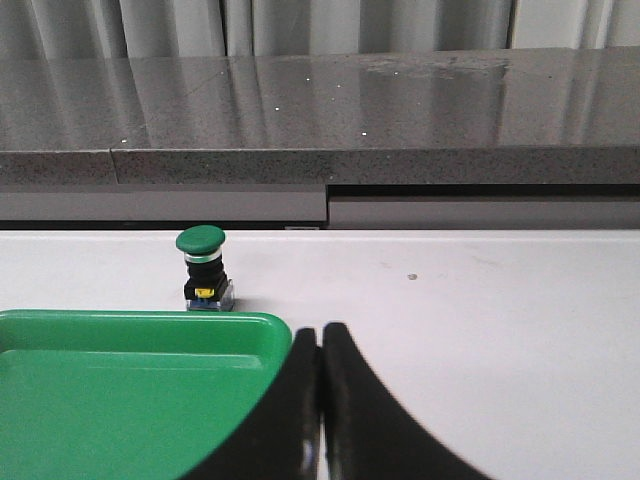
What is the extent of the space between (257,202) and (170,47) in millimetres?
716

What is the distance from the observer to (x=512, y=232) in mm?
524

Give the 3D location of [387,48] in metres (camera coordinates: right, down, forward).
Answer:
(0.135, -0.384, 1.043)

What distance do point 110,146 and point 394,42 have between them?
2.210ft

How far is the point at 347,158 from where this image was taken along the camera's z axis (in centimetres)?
49.5

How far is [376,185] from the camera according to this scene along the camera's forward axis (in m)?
0.53

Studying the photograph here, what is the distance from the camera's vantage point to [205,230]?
39.7cm

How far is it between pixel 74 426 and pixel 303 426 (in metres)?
0.31

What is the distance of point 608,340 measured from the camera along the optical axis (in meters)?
0.38

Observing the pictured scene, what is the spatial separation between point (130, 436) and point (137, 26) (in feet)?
3.29

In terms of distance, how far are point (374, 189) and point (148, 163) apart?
0.790 ft

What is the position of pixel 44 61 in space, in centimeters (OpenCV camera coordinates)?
(-60.2, -36.2, 106.4)

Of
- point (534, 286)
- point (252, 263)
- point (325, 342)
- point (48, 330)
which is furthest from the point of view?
point (252, 263)

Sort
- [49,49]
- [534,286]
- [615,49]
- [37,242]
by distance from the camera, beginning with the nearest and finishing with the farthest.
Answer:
[534,286]
[37,242]
[615,49]
[49,49]

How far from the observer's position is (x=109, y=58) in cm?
108.7

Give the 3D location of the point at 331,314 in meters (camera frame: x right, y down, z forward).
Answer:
(0.006, 0.072, 0.415)

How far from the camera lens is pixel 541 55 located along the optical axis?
0.91 metres

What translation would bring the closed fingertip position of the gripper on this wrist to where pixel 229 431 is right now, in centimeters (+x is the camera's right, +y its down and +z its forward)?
(-6.1, 9.7, 19.7)

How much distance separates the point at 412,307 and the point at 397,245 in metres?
0.10

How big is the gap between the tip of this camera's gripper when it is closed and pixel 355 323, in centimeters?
29.2

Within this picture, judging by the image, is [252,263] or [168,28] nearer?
[252,263]

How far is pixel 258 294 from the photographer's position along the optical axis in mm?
446

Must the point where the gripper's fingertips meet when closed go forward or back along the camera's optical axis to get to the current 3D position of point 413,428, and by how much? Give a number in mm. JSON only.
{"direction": "back", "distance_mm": 44}

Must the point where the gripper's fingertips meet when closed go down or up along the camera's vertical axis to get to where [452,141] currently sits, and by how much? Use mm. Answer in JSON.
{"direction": "up", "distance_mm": 121}

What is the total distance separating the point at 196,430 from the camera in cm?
31.6

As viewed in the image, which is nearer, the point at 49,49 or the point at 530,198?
the point at 530,198

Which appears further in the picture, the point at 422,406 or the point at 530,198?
the point at 530,198
